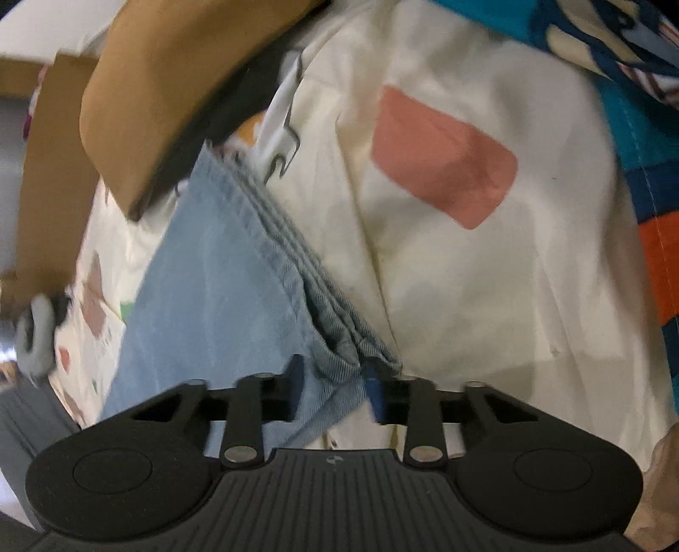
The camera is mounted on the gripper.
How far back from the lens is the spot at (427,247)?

150 millimeters

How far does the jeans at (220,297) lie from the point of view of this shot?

237 millimeters

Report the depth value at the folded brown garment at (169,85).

194 millimeters

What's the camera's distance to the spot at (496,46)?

103 millimeters

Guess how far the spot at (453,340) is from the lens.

145 millimeters

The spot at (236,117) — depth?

216 millimeters

